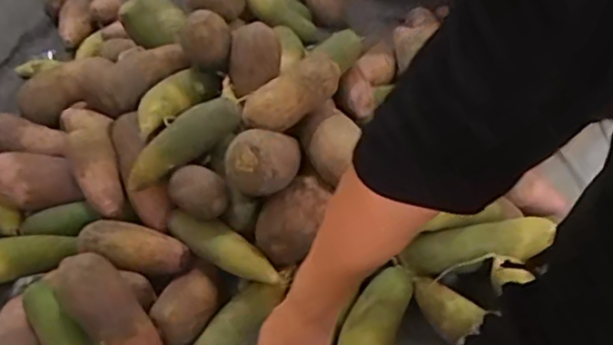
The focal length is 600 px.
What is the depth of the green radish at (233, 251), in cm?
75.7
